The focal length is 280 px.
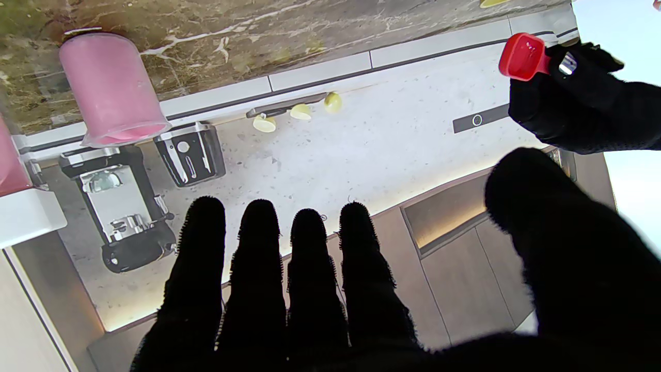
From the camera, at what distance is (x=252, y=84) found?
538mm

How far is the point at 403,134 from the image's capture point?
2.228 ft

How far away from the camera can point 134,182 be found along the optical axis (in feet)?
1.76

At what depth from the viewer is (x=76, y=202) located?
510 millimetres

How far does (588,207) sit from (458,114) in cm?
74.4

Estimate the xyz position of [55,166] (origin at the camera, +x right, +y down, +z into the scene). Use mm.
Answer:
(-470, -33, 493)

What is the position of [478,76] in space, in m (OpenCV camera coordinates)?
(0.403, -0.276, 0.717)

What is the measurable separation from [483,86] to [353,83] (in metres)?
0.36

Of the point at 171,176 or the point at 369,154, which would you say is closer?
the point at 171,176

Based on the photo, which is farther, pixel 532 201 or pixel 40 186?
pixel 40 186

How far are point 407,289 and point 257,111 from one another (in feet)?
1.80

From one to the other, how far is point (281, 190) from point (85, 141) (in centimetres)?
39.4

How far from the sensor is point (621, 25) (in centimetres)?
72.4

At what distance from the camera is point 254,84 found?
1.767 ft

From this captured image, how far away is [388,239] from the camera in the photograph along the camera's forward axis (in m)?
0.68

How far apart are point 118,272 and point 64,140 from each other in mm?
258

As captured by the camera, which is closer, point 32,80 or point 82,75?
point 82,75

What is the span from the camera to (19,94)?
27.3 centimetres

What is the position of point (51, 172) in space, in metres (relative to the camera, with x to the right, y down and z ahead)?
(-0.478, -0.022, 0.493)

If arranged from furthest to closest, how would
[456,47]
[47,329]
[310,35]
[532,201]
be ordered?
1. [456,47]
2. [47,329]
3. [310,35]
4. [532,201]

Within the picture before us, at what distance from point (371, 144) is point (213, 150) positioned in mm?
347

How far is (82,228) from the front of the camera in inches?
20.33

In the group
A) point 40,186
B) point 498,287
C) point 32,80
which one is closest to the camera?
point 40,186
